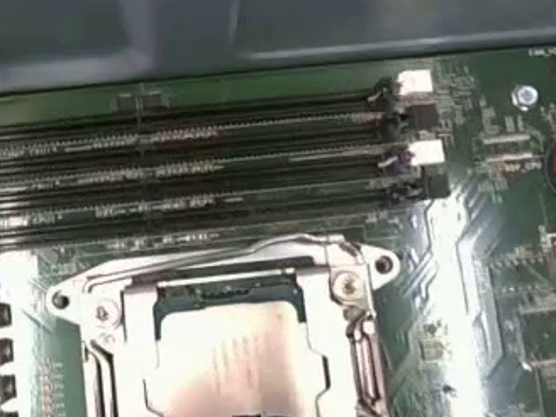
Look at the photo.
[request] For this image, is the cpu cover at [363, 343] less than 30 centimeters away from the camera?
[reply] Yes.
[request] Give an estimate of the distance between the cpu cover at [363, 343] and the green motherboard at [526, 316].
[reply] 5.1 centimeters.
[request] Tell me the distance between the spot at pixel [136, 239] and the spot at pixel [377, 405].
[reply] 8.2 centimeters.
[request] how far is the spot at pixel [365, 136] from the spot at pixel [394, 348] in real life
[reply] 6.3 centimeters.
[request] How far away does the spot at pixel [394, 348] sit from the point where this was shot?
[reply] 20.0 centimeters.
